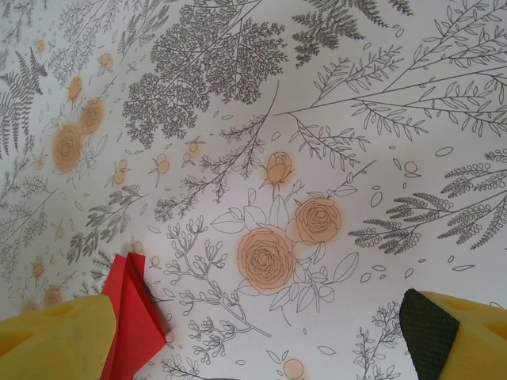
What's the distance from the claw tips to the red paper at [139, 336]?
16.7 centimetres
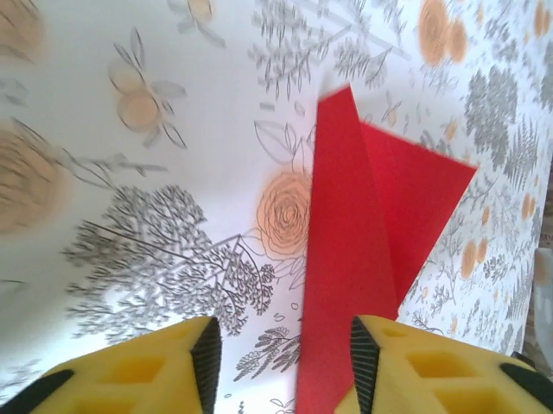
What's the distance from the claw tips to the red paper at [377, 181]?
9.2 centimetres
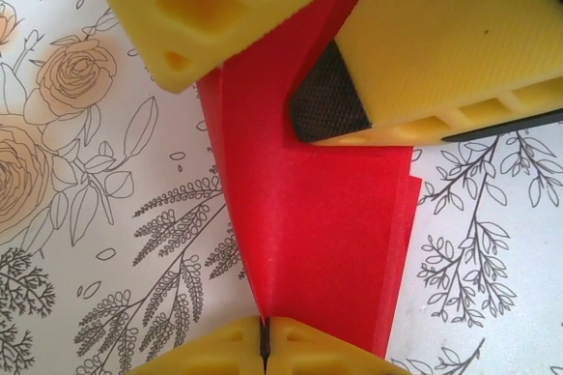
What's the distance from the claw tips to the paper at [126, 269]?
4.3 centimetres
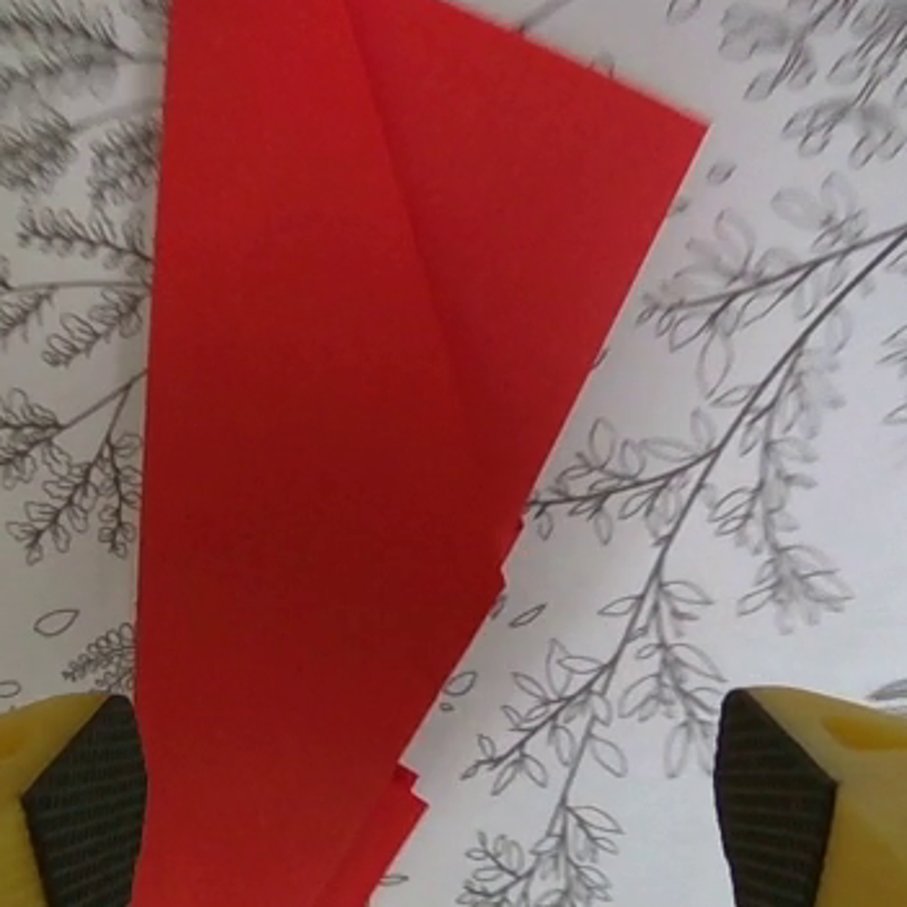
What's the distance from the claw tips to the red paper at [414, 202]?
7.5 centimetres
